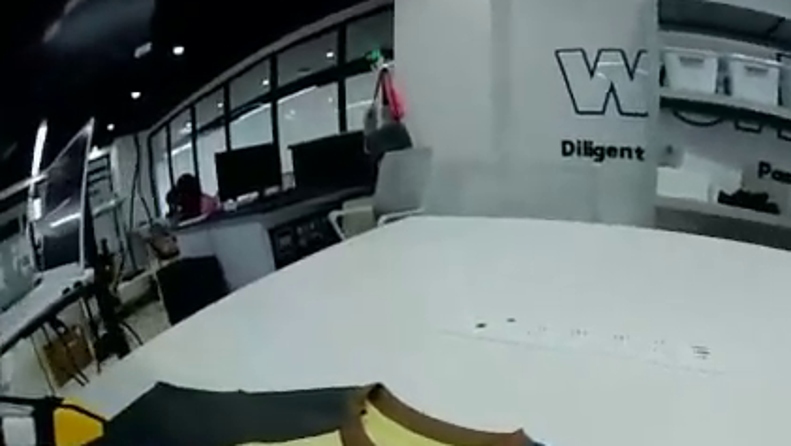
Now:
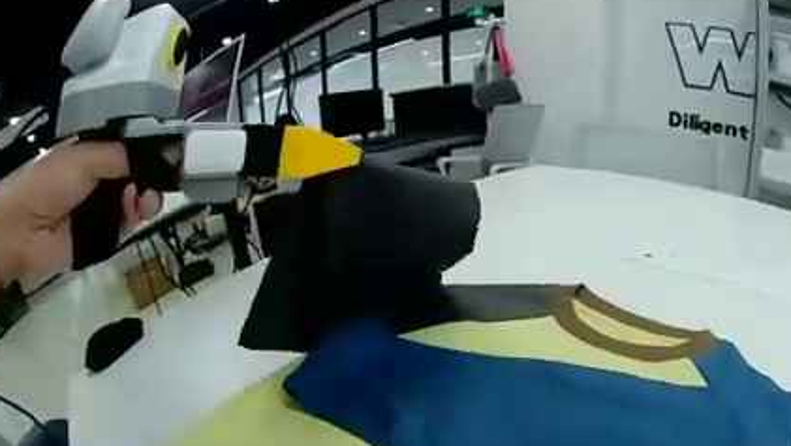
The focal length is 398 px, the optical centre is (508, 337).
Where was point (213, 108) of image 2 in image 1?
[72, 198]
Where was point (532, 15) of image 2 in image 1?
[422, 56]
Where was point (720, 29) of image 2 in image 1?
[611, 50]
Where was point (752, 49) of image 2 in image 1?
[644, 67]
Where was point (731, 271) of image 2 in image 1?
[583, 331]
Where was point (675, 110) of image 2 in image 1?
[568, 138]
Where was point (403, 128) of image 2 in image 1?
[301, 181]
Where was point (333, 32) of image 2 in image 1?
[236, 83]
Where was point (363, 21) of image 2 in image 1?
[264, 71]
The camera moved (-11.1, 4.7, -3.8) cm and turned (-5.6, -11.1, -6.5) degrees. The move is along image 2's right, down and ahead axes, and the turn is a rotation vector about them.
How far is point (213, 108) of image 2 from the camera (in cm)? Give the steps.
Same point in image 1: (72, 198)
Lens distortion: too large to triangulate
Estimated depth ≈ 42.7 cm
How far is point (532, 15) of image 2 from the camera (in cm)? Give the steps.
Same point in image 1: (422, 56)
Lens distortion: too large to triangulate
Estimated depth ≈ 196.2 cm
